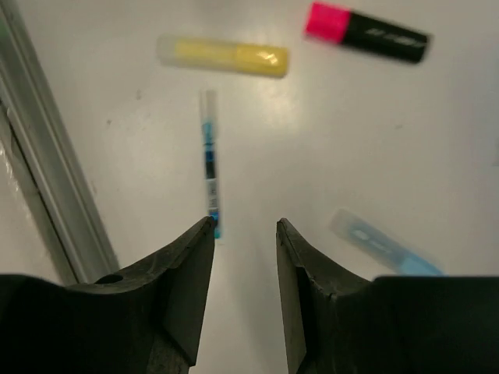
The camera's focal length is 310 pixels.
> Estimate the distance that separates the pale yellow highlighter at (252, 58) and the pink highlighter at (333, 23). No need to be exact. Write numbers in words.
three inches
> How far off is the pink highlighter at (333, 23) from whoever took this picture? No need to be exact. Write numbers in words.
ten inches
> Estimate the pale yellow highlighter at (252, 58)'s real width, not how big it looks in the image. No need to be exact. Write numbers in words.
one inch
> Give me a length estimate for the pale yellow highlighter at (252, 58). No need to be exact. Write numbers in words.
five inches
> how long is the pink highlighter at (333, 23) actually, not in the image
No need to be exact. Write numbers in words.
four inches
